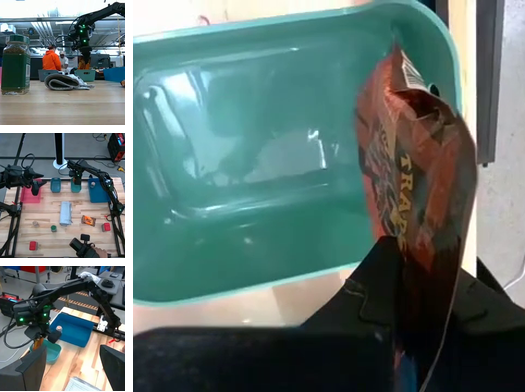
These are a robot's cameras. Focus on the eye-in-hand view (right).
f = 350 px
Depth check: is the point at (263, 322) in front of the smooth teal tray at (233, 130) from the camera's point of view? no
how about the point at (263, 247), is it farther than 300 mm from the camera no
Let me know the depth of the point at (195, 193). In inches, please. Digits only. 7.9
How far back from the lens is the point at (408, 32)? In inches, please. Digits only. 5.6
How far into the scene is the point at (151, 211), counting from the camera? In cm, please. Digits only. 18.6
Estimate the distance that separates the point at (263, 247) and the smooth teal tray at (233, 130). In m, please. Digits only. 0.062
